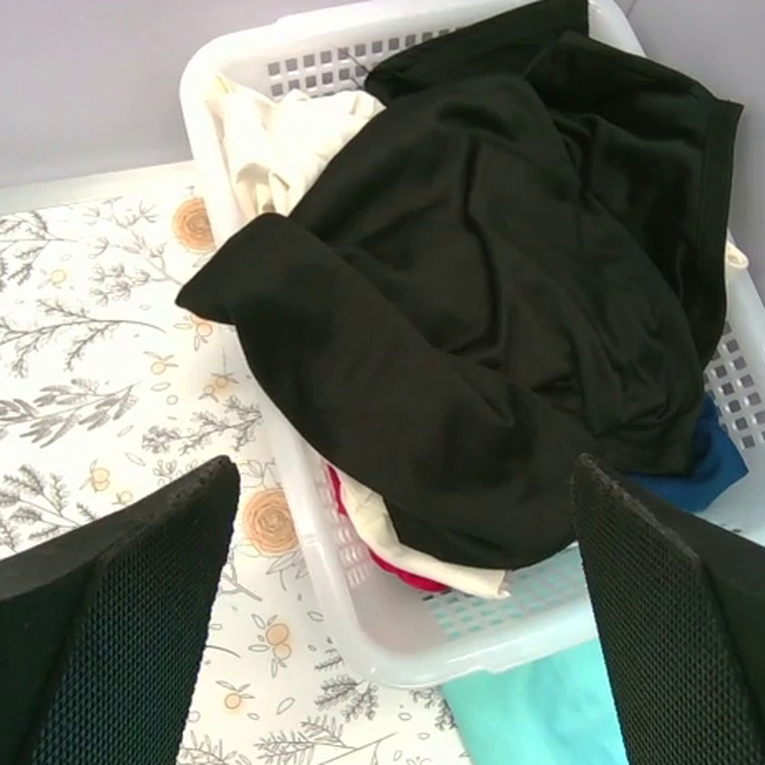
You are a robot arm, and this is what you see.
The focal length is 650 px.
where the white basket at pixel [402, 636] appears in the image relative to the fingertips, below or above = below
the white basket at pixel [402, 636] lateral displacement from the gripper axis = left 2 millimetres
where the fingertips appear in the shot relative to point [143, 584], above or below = above
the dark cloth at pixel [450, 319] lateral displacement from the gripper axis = right 21 millimetres
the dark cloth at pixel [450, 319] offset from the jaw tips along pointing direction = 147 millimetres
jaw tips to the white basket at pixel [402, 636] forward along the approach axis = 25 millimetres
